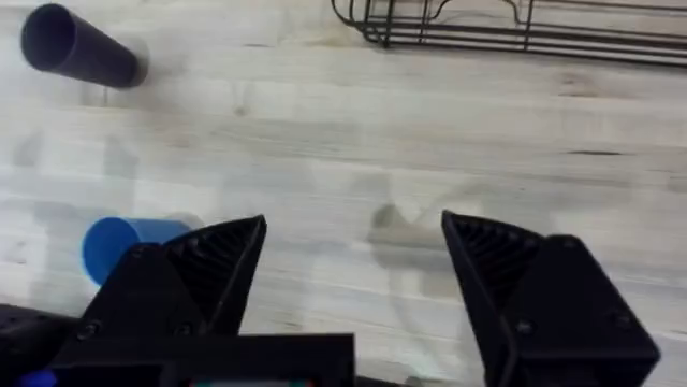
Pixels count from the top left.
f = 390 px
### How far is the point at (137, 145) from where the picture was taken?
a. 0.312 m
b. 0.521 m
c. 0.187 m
b. 0.521 m

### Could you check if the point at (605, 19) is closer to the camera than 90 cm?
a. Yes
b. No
a. Yes

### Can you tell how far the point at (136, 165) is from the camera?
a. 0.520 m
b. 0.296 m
a. 0.520 m

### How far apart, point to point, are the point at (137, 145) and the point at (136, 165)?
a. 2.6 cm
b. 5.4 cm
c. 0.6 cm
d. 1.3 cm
a. 2.6 cm

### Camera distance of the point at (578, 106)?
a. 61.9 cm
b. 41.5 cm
b. 41.5 cm

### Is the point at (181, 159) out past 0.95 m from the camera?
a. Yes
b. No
b. No

